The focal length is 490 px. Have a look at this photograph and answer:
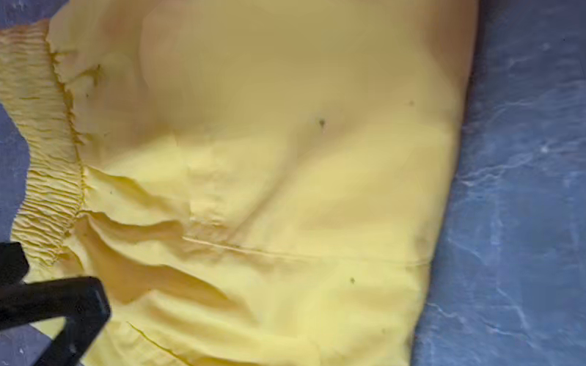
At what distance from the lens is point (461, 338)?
0.693 feet

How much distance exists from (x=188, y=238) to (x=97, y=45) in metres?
0.108

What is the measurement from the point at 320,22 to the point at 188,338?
0.154 metres

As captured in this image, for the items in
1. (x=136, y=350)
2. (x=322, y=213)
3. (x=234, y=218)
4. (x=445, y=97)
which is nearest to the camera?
(x=445, y=97)

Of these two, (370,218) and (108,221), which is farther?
(108,221)

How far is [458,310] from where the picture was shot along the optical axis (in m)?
0.212

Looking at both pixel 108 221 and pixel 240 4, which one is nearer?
pixel 240 4

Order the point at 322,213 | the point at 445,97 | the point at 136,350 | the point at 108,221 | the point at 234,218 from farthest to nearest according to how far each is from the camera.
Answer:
the point at 108,221 → the point at 136,350 → the point at 234,218 → the point at 322,213 → the point at 445,97

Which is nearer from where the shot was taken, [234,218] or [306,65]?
[306,65]

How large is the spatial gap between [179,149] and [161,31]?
5.2 centimetres

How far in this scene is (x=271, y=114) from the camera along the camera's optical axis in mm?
213

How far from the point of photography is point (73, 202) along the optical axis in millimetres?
287

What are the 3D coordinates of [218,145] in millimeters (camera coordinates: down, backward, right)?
(-16, -228, -36)

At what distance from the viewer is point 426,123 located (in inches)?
7.39

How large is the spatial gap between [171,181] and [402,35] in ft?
0.419

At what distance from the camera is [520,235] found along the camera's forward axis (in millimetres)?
202

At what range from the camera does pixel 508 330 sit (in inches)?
8.00

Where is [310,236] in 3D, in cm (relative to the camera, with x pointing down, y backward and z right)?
(2.1, -21.1, 0.6)

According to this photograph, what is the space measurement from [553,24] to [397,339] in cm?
12.0

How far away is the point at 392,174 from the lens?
0.635ft

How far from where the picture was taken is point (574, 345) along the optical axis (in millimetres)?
193

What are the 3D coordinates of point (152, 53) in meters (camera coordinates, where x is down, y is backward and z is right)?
(-0.056, -0.224, -0.066)

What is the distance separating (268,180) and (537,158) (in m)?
0.100
